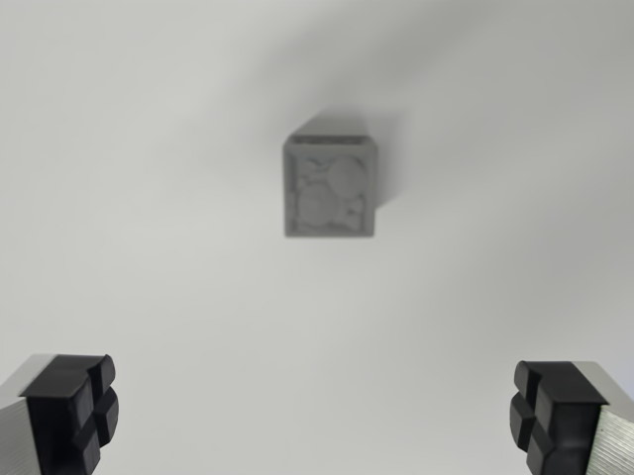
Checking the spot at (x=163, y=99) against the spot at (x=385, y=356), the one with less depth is the spot at (x=163, y=99).
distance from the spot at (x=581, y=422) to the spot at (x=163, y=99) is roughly 30.3 cm
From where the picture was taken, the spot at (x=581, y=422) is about 8.9 cm away.
